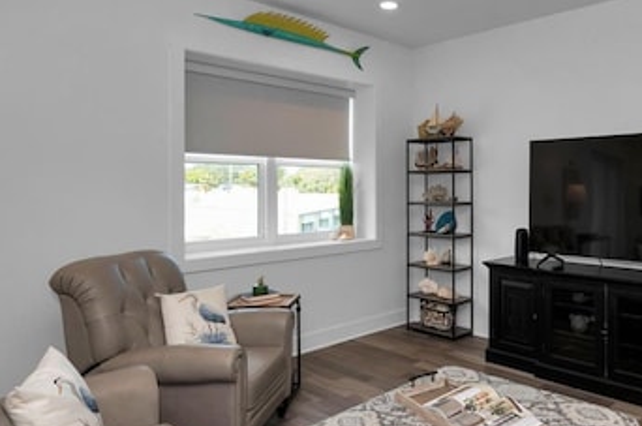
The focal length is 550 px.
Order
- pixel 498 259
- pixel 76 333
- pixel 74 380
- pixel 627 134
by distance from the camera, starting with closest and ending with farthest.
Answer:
pixel 74 380 < pixel 76 333 < pixel 627 134 < pixel 498 259

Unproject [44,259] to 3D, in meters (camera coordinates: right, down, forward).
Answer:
(-1.48, 0.27, 3.31)

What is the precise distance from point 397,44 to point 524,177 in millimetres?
1735

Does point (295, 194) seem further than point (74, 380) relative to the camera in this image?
Yes

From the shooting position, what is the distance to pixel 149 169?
3.66 metres

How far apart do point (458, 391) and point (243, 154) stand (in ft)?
9.06

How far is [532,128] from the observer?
13.6ft

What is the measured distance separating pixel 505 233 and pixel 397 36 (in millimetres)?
1942

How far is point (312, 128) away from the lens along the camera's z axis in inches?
185

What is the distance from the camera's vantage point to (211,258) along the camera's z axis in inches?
154

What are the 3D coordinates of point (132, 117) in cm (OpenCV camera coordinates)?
(-110, -57, 360)

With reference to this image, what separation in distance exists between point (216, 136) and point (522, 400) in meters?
2.92

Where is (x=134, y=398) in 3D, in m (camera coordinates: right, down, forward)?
(-0.65, 0.67, 2.05)

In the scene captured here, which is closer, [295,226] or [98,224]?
[98,224]

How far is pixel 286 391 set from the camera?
308cm

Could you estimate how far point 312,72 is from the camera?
4.38m

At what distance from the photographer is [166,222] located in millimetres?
3733

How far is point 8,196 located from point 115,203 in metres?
0.52

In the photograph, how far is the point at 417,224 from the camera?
5.11 m

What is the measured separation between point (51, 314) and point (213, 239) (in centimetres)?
119

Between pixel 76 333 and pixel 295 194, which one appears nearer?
pixel 76 333

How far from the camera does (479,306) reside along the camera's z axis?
458cm

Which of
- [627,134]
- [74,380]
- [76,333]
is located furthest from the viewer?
[627,134]
